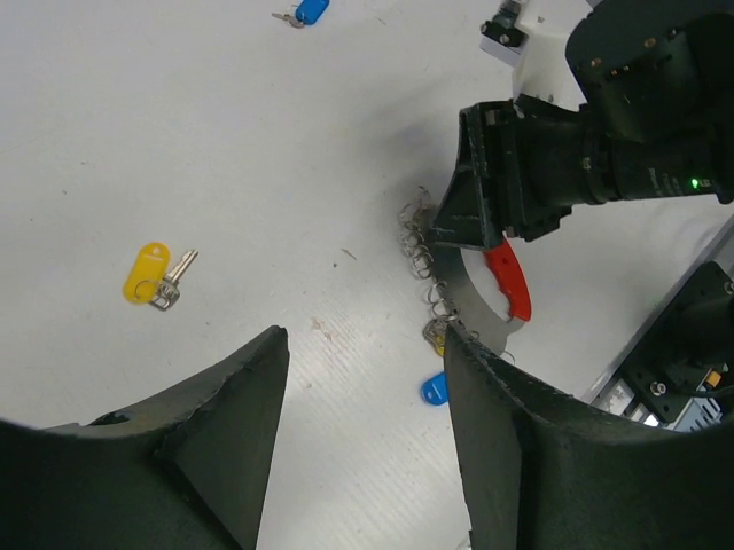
Q: I need to line up with the loose yellow key at 149,273. How far sideways in mm? Roughly is fine.
A: left 163mm
Q: i need the depth for the loose yellow key at 149,273
[mm] Roughly is fine.
A: 331mm
